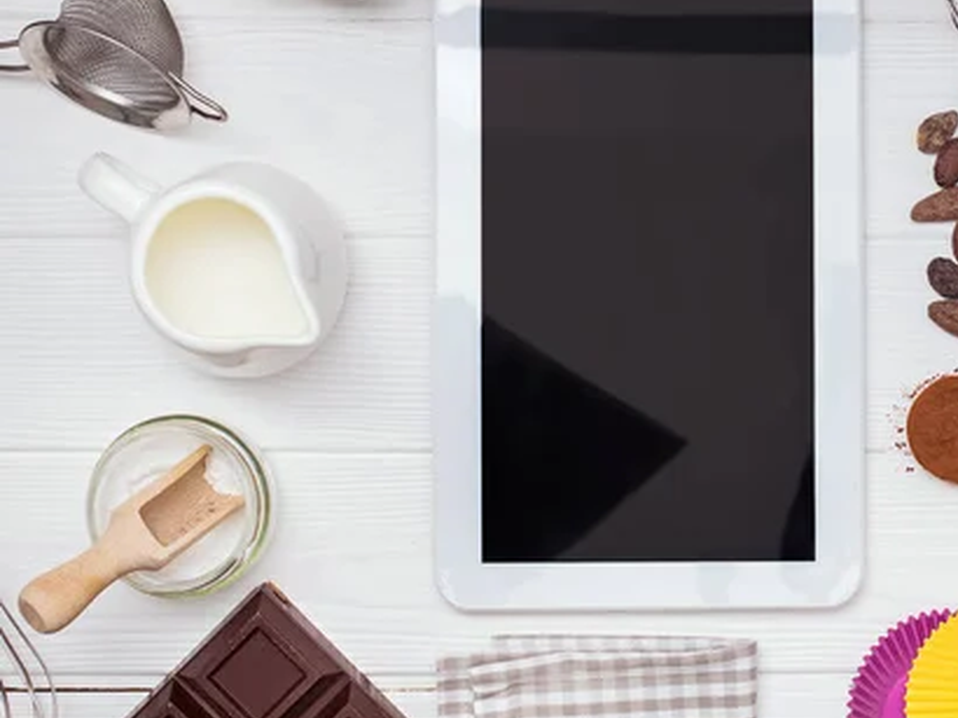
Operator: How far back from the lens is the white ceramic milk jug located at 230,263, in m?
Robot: ~0.841 meters.
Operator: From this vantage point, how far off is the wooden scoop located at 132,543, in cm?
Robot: ~84.6 centimeters.
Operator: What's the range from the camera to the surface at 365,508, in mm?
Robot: ~886 millimeters.
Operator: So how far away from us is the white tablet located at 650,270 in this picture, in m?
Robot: ~0.876 meters.
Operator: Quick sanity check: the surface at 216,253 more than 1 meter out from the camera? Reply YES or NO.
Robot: NO.
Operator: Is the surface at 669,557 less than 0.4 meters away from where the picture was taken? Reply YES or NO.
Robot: NO.
